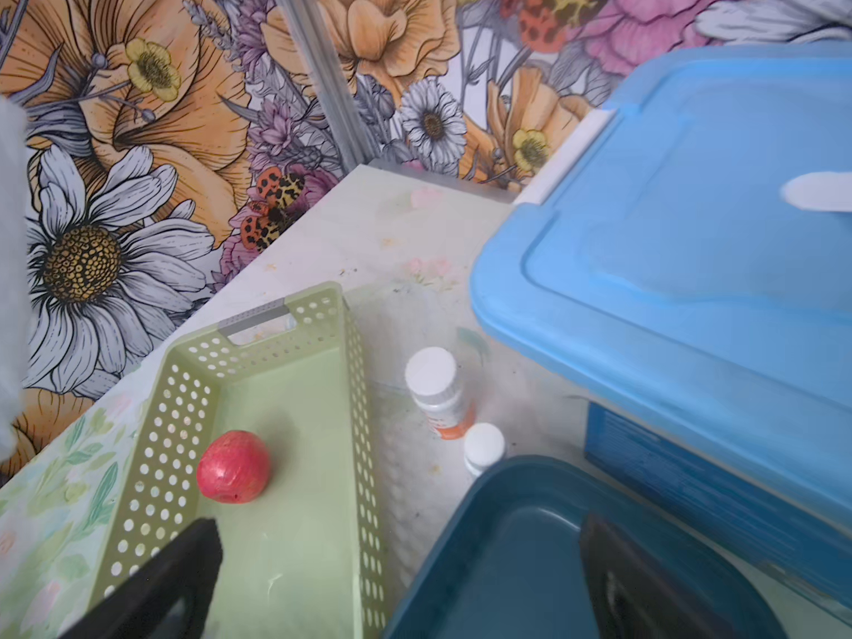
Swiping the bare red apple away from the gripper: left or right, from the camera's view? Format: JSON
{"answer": "left"}

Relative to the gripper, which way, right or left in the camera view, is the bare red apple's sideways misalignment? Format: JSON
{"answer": "left"}

